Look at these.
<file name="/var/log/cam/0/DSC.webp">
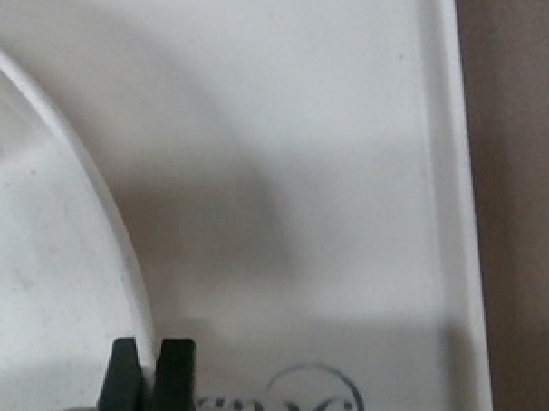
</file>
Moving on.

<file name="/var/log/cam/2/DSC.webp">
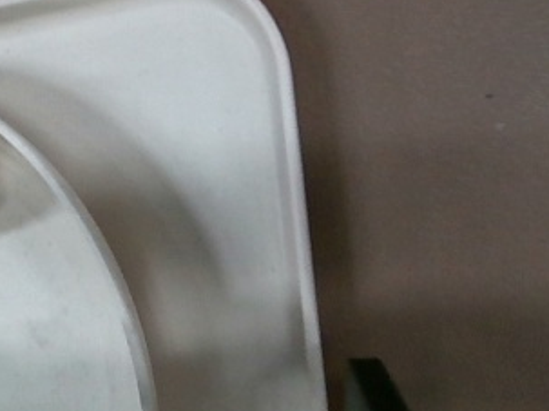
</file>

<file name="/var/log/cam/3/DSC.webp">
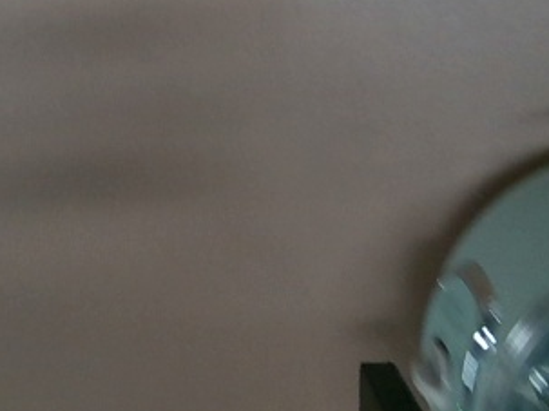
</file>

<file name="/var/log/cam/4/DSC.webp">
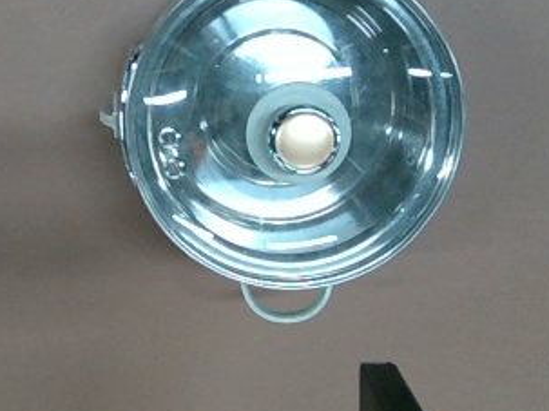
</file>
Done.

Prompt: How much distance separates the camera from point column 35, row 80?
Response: Roughly 59.5 centimeters.

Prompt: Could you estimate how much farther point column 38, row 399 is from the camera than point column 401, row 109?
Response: Roughly 11.4 centimeters.

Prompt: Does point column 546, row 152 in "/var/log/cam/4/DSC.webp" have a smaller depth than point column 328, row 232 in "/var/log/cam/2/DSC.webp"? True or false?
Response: False.

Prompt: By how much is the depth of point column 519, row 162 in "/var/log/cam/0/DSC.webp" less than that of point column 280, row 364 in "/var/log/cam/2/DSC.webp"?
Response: 2.8 centimeters.

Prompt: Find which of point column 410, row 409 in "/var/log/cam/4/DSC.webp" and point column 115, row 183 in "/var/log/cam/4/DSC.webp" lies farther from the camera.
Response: Point column 115, row 183 in "/var/log/cam/4/DSC.webp".

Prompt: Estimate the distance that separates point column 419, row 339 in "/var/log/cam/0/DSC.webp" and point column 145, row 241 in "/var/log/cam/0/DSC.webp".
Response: Roughly 7.4 centimeters.

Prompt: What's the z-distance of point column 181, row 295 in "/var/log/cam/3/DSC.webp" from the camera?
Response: Roughly 49.4 centimeters.

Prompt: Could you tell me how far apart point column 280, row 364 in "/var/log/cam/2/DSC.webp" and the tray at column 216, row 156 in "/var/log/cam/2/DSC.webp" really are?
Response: Roughly 5.8 centimeters.

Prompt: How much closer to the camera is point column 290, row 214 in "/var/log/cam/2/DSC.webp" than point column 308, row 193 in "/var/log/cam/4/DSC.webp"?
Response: 38.7 centimeters.

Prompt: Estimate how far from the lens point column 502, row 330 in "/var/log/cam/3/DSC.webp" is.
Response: Roughly 37.5 centimeters.

